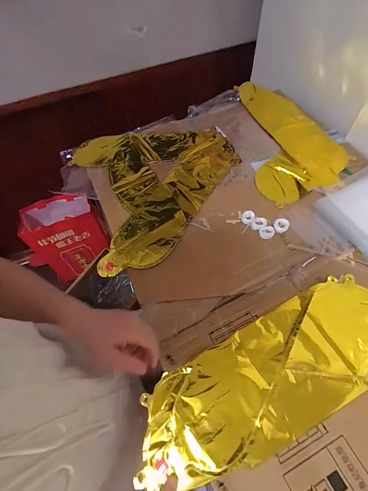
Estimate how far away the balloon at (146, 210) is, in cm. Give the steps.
Edge pixels: (70, 163), (215, 128)
True size ≈ 32.8 cm
Apparent size = sqrt((215 - 70)^2 + (163 - 128)^2) = 149 px
Focal length ≈ 250 px
Distance = focal length * true size / apparent size = 250 * 32.8 / 149 = 55.0 cm
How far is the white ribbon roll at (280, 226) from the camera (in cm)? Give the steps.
Edge pixels: (272, 225), (289, 225)
True size ≈ 3.1 cm
Apparent size = 289 - 272 = 17 px
Distance = focal length * true size / apparent size = 250 * 3.1 / 17 = 45.6 cm
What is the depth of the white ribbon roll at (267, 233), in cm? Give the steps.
Edge pixels: (259, 236), (274, 229)
True size ≈ 2.9 cm
Apparent size = sqrt((274 - 259)^2 + (236 - 229)^2) = 17 px
Distance = focal length * true size / apparent size = 250 * 2.9 / 17 = 42.6 cm
